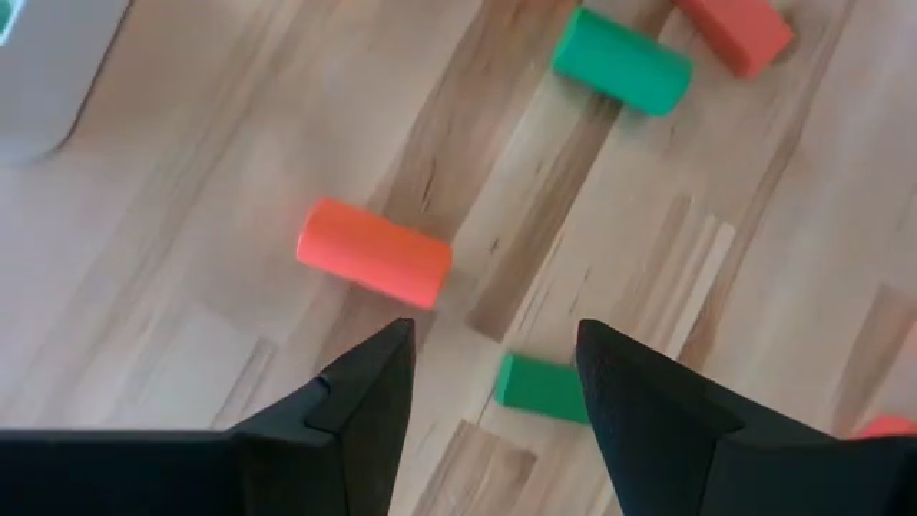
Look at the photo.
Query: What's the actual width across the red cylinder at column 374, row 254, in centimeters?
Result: About 3.0 centimeters.
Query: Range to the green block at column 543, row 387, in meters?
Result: About 0.215 meters.
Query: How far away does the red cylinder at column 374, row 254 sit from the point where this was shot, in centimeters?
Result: About 19.3 centimeters.
